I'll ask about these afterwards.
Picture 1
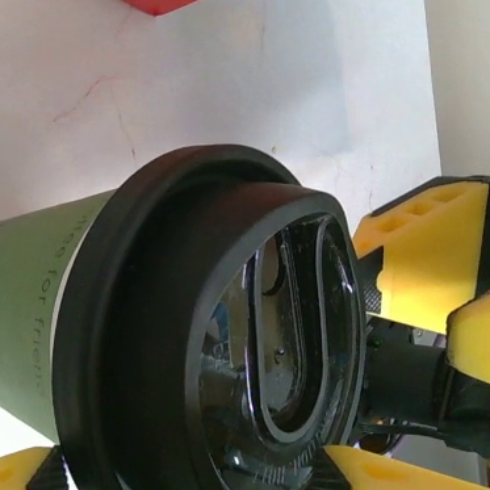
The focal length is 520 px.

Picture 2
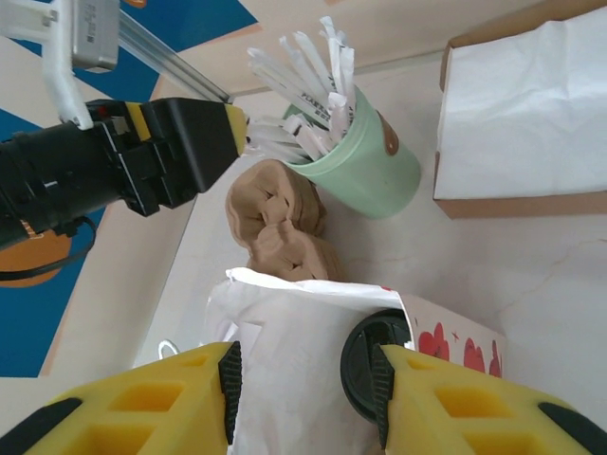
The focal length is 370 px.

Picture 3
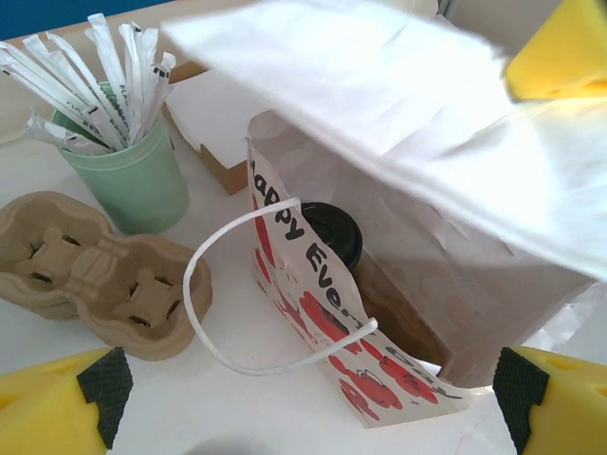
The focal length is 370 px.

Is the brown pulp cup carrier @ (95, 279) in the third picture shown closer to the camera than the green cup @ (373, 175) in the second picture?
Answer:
Yes
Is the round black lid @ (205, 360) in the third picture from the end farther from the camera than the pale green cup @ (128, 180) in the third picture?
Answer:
No
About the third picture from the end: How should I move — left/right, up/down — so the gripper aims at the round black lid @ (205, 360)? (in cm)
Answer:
0.3 centimeters right; 1.7 centimeters up
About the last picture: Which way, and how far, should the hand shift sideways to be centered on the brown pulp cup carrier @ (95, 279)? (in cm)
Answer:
19.7 centimeters left
